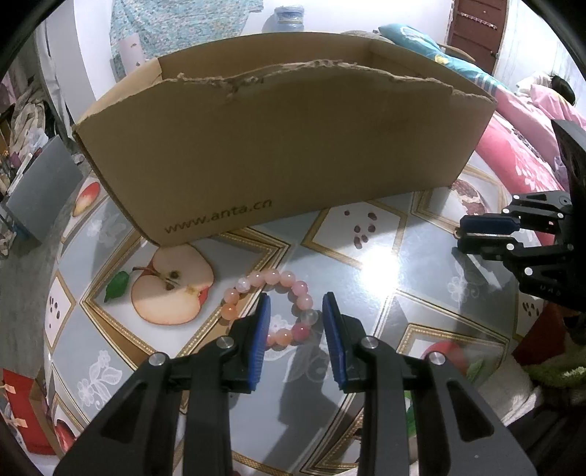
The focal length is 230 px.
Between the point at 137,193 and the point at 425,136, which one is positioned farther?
the point at 425,136

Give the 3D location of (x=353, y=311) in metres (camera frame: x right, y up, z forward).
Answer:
(0.036, -0.038, 0.128)

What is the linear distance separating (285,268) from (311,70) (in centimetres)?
11.2

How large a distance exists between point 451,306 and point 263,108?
0.167 m

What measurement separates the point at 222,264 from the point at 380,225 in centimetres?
11.6

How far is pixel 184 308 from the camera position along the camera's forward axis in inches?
4.98

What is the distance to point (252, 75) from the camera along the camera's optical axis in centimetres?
6.9

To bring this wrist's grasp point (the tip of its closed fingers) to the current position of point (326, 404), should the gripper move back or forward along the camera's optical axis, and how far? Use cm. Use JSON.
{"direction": "back", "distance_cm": 3.0}

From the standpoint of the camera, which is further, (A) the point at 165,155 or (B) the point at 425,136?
(B) the point at 425,136

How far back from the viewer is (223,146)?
0.095 m

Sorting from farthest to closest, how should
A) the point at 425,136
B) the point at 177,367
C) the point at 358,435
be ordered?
1. the point at 425,136
2. the point at 358,435
3. the point at 177,367

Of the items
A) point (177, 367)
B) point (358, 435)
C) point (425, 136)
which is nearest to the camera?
point (177, 367)

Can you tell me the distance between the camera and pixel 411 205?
169 mm

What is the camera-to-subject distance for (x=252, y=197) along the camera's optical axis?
133mm

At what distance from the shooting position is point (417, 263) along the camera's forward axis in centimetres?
14.5

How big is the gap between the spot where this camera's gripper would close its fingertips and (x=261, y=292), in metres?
0.021

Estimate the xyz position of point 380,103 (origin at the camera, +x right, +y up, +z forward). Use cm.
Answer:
(4.5, 7.5, 9.4)

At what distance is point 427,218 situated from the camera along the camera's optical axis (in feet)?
0.538

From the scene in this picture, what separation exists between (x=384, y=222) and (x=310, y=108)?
0.104 metres

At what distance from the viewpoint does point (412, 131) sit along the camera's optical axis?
115mm

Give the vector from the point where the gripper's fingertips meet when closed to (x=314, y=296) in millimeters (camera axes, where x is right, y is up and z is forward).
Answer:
(13, 6, 3)

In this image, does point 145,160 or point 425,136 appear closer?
point 145,160

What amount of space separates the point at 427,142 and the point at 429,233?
0.072 metres

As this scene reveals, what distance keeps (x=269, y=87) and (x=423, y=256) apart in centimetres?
14.8

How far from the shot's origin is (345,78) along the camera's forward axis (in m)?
0.078

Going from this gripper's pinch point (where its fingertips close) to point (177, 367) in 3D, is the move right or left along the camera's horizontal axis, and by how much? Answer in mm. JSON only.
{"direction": "left", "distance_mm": 43}

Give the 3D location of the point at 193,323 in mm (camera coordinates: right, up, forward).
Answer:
(-60, -46, 122)
